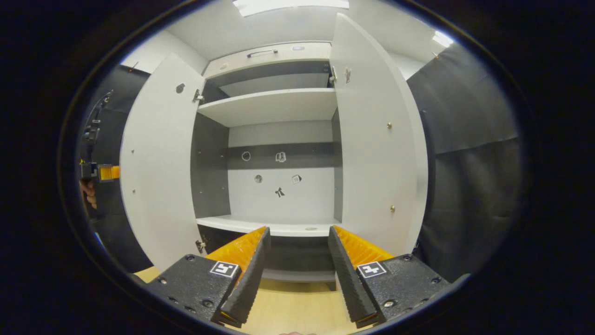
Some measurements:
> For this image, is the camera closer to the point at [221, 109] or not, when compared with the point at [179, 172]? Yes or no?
no
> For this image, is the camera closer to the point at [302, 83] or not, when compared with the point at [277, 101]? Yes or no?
no
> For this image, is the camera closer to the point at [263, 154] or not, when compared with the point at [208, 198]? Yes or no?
no
